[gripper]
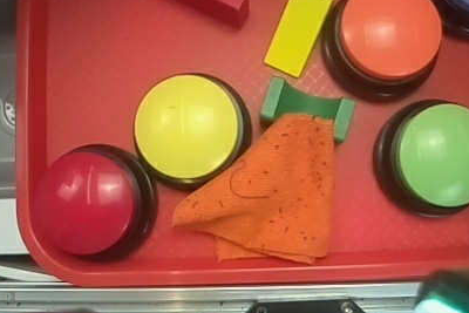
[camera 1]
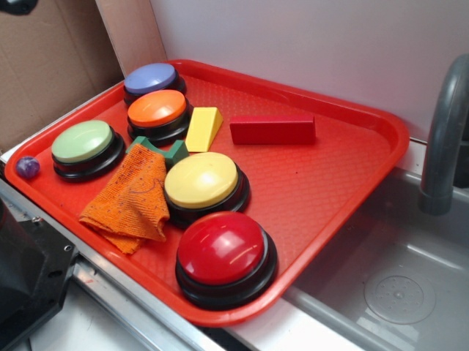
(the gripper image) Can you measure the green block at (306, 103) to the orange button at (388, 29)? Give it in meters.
0.074 m
